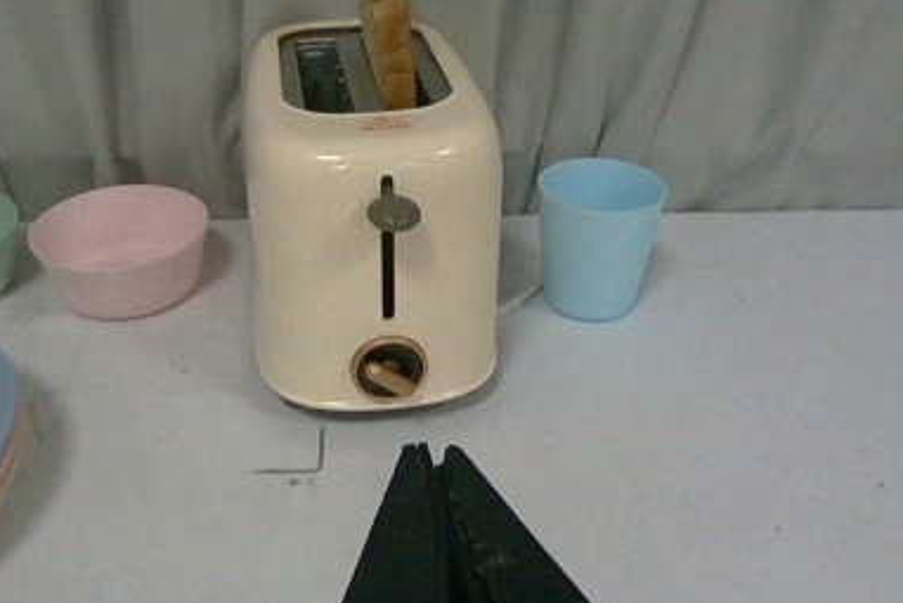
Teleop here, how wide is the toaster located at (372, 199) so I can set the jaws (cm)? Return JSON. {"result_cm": 12.7}
